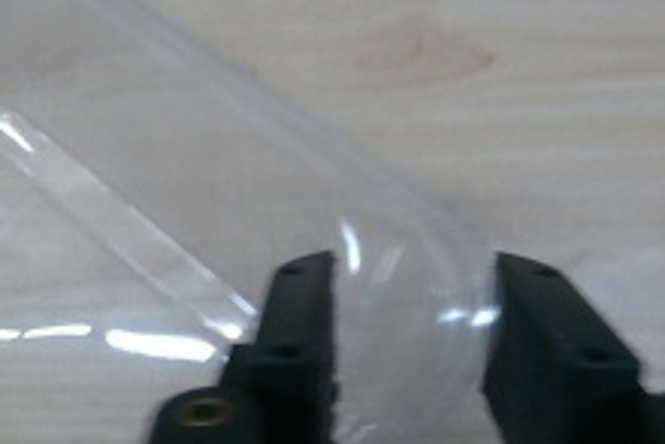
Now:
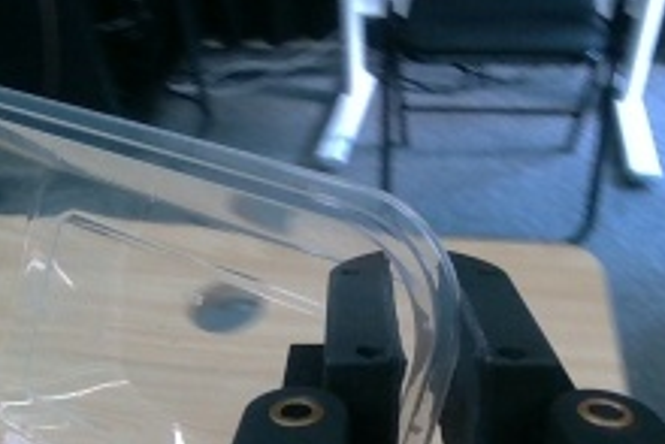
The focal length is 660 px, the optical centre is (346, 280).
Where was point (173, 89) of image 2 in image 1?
out of view
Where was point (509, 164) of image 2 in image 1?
out of view
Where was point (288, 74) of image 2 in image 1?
out of view
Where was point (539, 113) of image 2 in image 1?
out of view
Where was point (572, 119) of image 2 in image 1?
out of view
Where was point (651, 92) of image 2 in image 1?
out of view
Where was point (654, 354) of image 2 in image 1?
hidden
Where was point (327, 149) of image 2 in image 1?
out of view
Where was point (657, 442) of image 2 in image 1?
on the gripper
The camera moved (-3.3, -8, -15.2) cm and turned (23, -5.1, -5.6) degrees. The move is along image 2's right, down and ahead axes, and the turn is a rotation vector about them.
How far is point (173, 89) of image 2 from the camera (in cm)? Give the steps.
In image 1: out of view, so can't triangulate
Depth by eye: about 205.9 cm
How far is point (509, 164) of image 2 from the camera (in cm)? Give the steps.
In image 1: out of view, so can't triangulate
Depth by eye: about 166.1 cm
